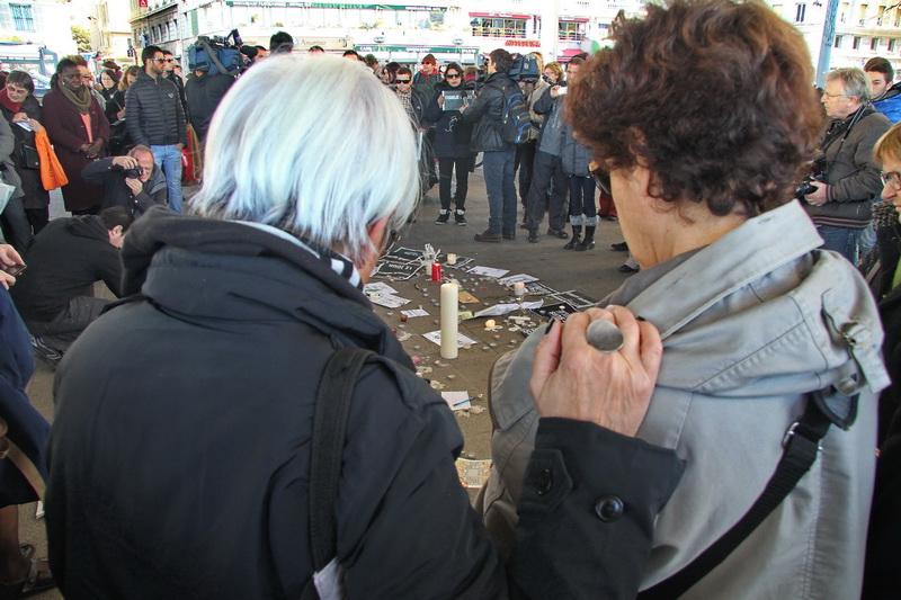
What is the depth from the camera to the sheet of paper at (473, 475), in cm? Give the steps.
Opposite edges: (455, 465), (491, 465)
Actual size across the line of sight ≈ 17.8 cm
Apparent size = 491 − 455 = 36 px
Focal length ≈ 620 px
Distance from the camera = focal length × actual size / apparent size = 620 × 17.8 / 36 = 306.6 cm
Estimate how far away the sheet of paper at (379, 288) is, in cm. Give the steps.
Opposite edges: (364, 289), (398, 291)
Actual size across the line of sight ≈ 32.6 cm
Apparent size = √((398 − 364)² + (291 − 289)²) = 34 px
Distance from the camera = focal length × actual size / apparent size = 620 × 32.6 / 34 = 594.5 cm
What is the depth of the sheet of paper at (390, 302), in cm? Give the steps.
Opposite edges: (369, 297), (410, 302)
Actual size across the line of sight ≈ 37.3 cm
Apparent size = √((410 − 369)² + (302 − 297)²) = 41 px
Distance from the camera = focal length × actual size / apparent size = 620 × 37.3 / 41 = 564.0 cm
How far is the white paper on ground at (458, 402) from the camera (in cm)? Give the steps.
Opposite edges: (443, 398), (471, 399)
Actual size across the line of sight ≈ 17.3 cm
Apparent size = √((471 − 443)² + (399 − 398)²) = 28 px
Distance from the camera = focal length × actual size / apparent size = 620 × 17.3 / 28 = 383.1 cm
